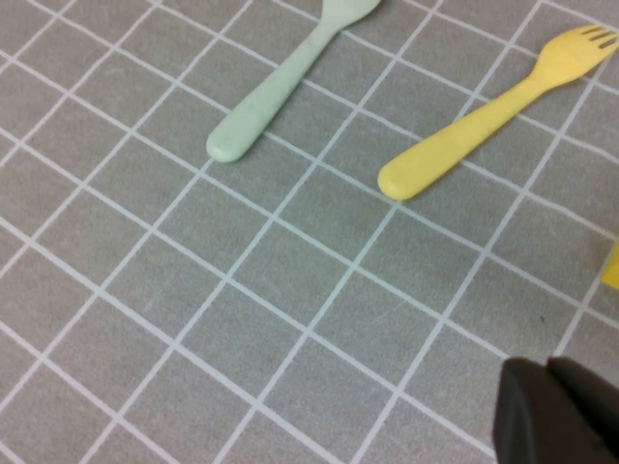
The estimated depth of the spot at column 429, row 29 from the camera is 13 inches.
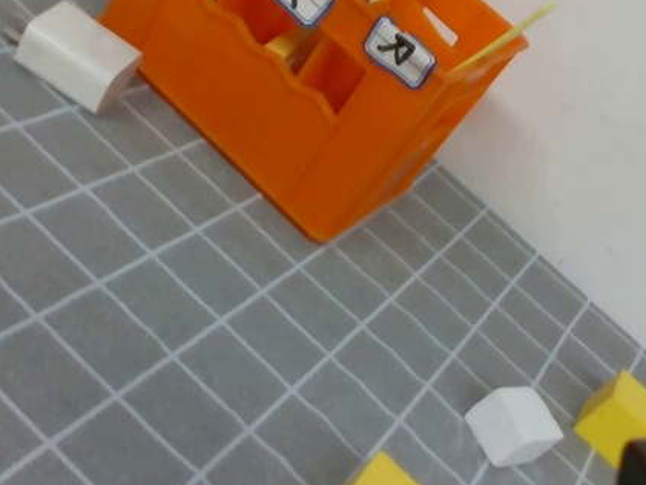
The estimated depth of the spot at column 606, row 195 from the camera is 25 inches.
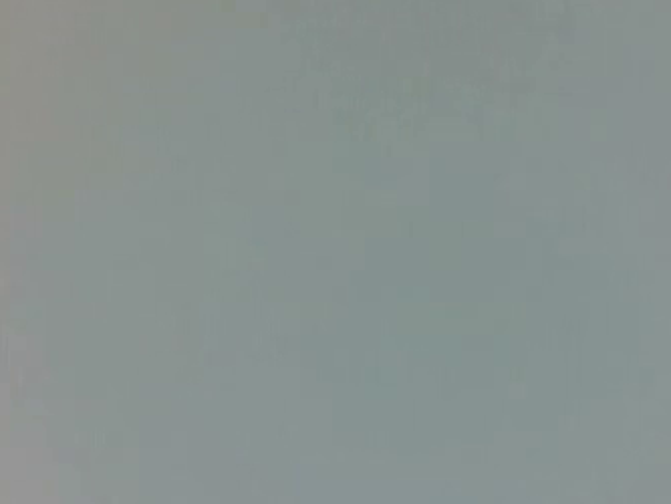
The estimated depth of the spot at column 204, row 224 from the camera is 15 inches.
